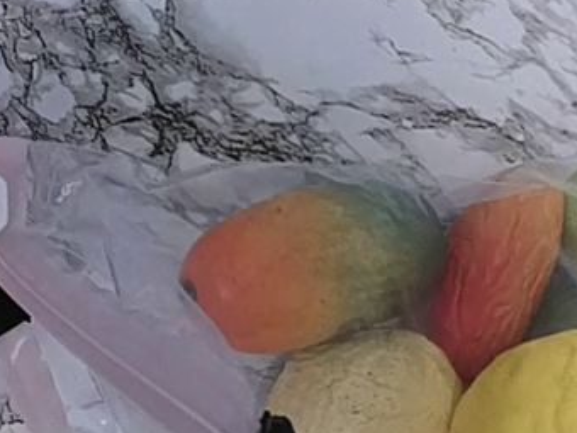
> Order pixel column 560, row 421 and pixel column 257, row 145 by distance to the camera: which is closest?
Pixel column 560, row 421.
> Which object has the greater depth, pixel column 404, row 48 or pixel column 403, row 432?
Pixel column 404, row 48.
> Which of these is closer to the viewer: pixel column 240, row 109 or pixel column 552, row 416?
Pixel column 552, row 416.
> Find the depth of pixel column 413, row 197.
Approx. 289 mm.
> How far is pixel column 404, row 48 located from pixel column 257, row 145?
Approx. 101 mm.
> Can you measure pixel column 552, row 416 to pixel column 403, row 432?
Approx. 51 mm.
